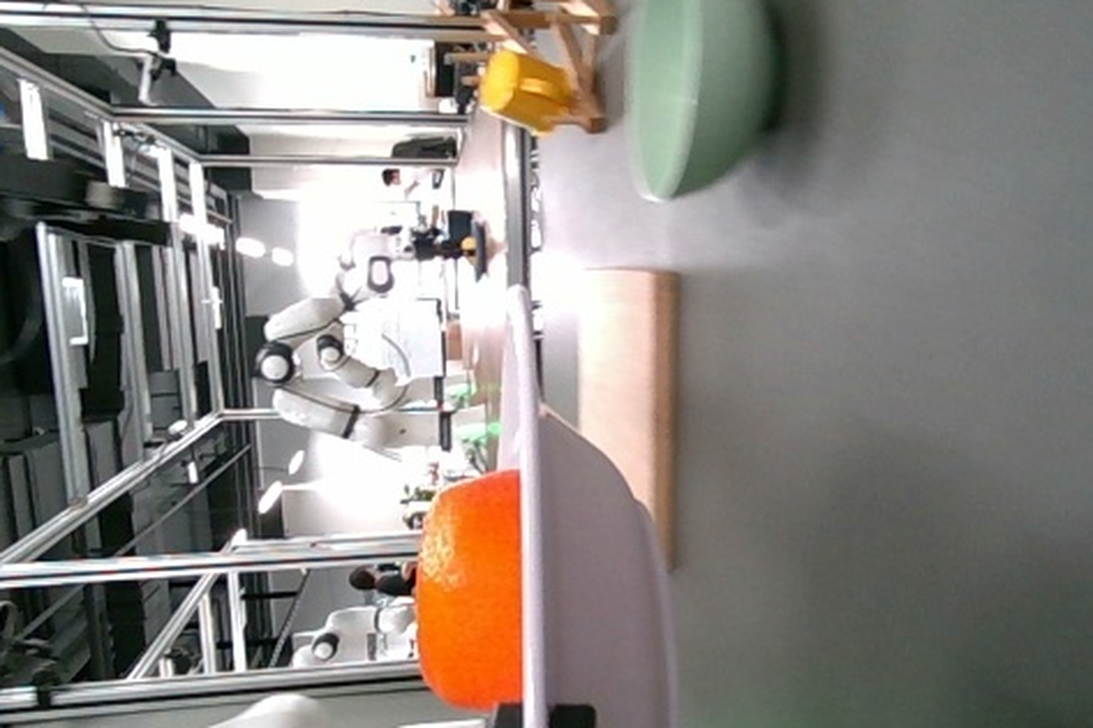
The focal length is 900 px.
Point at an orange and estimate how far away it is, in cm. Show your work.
Pixel: (472, 620)
Edges: (467, 481), (467, 708)
Size in the image = 708 - 481 = 227 px
Physical size ≈ 5.7 cm
Distance from the camera = focal length · physical size / size in the image = 900 · 5.7 / 227 = 22.6 cm
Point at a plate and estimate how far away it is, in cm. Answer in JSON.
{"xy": [590, 521], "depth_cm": 19.1}
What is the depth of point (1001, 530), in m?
0.301
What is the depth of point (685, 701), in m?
0.690
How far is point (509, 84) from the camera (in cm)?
89.8
